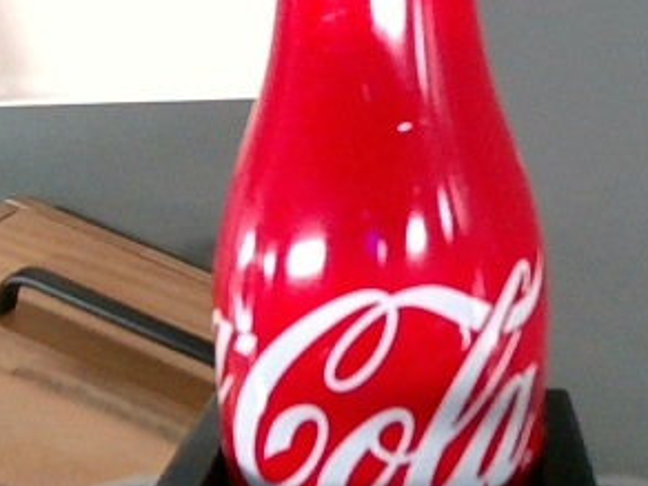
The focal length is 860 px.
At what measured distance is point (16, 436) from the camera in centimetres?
43.7

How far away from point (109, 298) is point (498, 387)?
1.441ft

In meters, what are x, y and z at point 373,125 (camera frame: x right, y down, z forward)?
(0.006, -0.015, 0.108)

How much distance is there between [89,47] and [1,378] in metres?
0.220

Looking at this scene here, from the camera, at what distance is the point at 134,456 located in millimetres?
446

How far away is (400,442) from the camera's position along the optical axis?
0.113 metres

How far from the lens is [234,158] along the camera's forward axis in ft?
1.886

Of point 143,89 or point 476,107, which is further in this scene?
point 143,89

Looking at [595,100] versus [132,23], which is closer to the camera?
[595,100]

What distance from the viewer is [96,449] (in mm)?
444

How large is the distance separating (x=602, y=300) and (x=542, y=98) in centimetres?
13.8

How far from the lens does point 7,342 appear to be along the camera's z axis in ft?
1.622

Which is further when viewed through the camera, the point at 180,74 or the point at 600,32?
the point at 180,74

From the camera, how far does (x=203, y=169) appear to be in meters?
0.584

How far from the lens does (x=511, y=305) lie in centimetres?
11.3

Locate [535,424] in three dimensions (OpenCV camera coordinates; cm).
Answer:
(3.1, 2.6, 12.5)

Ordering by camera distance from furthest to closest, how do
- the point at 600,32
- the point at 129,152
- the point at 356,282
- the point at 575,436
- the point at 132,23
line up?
1. the point at 129,152
2. the point at 132,23
3. the point at 600,32
4. the point at 575,436
5. the point at 356,282

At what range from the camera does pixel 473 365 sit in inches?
4.39

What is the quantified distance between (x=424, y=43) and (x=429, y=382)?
4.3 centimetres

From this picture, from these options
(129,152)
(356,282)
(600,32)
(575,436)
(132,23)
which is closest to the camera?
(356,282)

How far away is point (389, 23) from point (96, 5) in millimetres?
492

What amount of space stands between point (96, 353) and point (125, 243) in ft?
0.403

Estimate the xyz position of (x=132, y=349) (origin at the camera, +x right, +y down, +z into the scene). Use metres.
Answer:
(-0.108, 0.059, 0.517)
